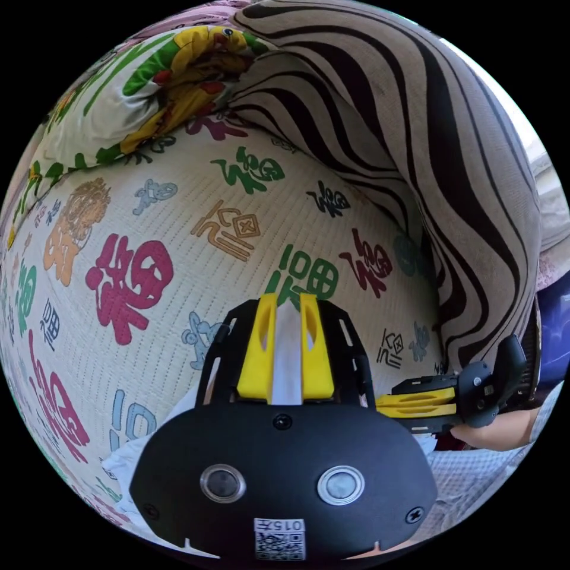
[request] Tell me which of point <176, 250> and point <376, 290> sits nearer to the lens. Answer in JSON.
[reply] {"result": "point <176, 250>"}
[request] Tell me which of point <224, 173> and point <408, 227> sits nearer to the lens. Answer in JSON.
[reply] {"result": "point <224, 173>"}
[request] Tell me which of point <171, 165> and point <145, 278> sits nearer to the lens. Answer in JSON.
[reply] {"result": "point <145, 278>"}
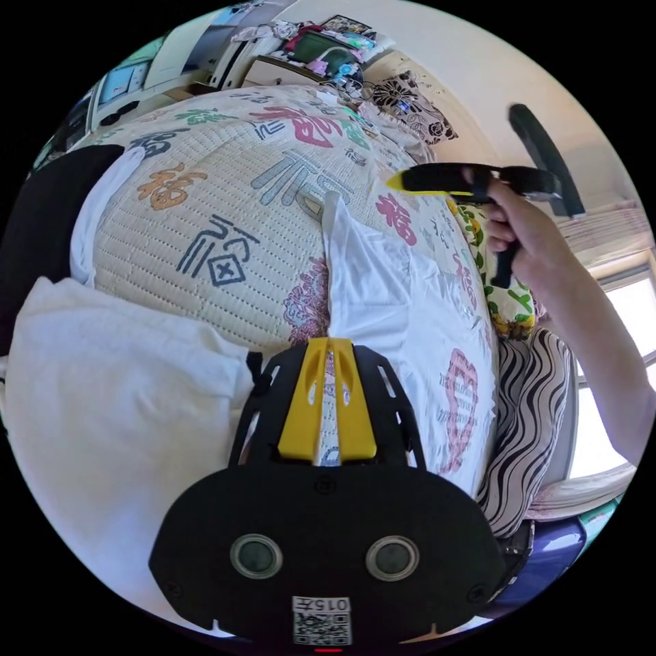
[request] Tell me which of point <487, 275> and point <264, 237> sits nearer to the lens. Answer in JSON.
[reply] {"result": "point <264, 237>"}
[request] Tell me which of point <172, 251> and point <466, 381> sits nearer to the lens. Answer in JSON.
[reply] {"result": "point <172, 251>"}
[request] Tell me which of point <425, 198> and point <220, 296> sits nearer to the lens. Answer in JSON.
[reply] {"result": "point <220, 296>"}
